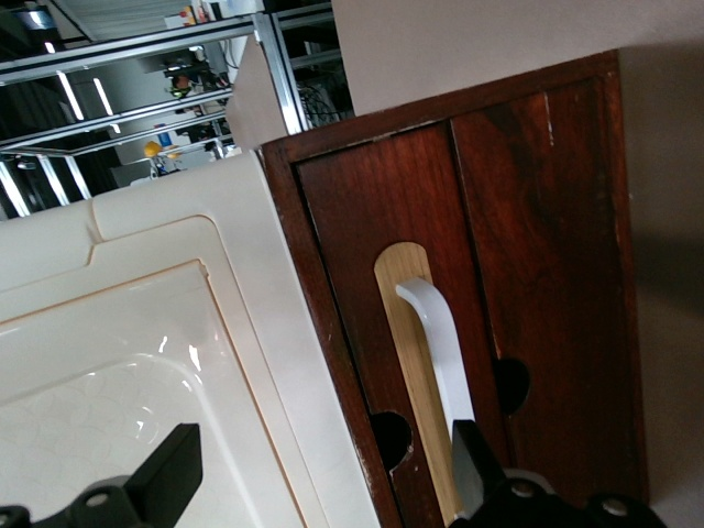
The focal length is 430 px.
Q1. The gripper should line up with the pale wood strip located at 402,330; which way should it move sideways?
A1. right

Q2. Right or left — which way should the gripper go to back away from the white loop handle located at 435,341?
A2. left

